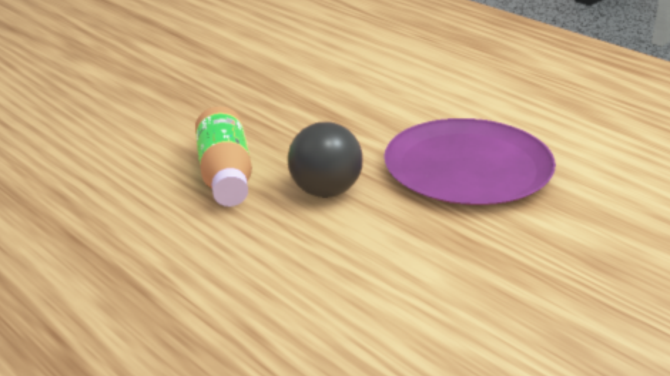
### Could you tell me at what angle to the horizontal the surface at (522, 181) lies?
2 deg

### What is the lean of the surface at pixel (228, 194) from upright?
0 deg

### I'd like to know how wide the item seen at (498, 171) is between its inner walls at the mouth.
0.151 m

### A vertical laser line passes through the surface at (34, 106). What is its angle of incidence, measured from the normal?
0 deg

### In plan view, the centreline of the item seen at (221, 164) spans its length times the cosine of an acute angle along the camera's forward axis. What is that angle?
11 deg

